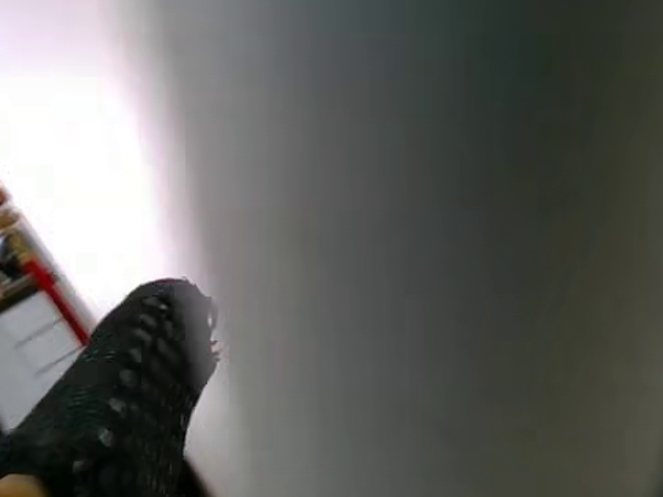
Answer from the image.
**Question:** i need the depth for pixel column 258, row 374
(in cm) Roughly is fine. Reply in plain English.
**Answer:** The distance between the lens and pixel column 258, row 374 is 5 centimeters.

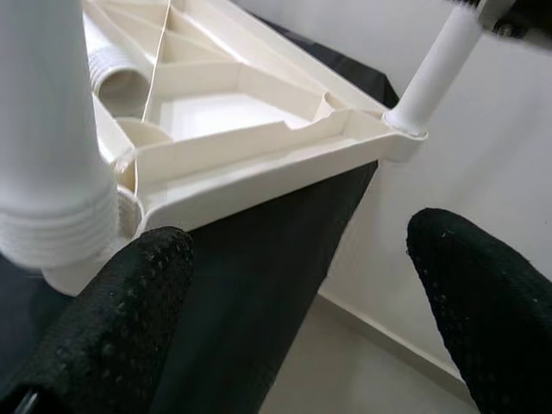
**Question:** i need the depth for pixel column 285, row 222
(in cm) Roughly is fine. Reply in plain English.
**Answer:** The distance between the lens and pixel column 285, row 222 is 26 centimeters.

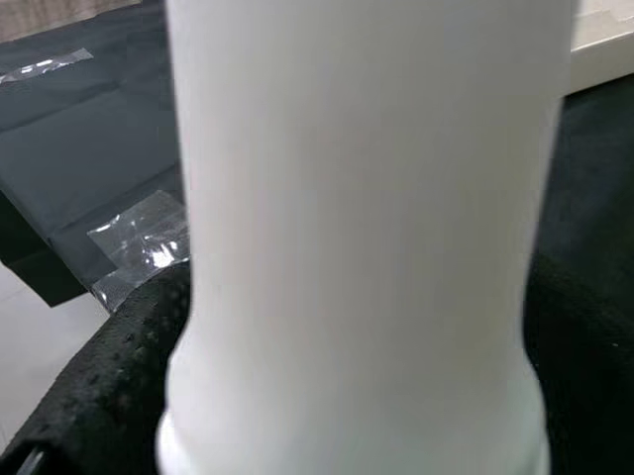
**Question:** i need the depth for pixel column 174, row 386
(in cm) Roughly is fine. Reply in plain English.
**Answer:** The distance between the lens and pixel column 174, row 386 is 6 centimeters.

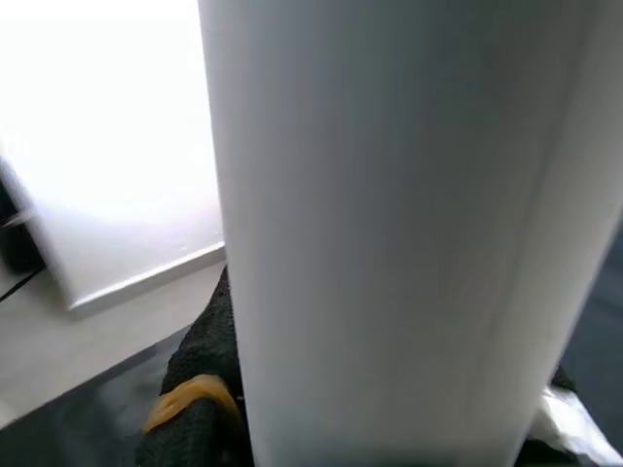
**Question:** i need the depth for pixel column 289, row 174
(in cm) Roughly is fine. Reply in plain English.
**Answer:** The distance between the lens and pixel column 289, row 174 is 5 centimeters.

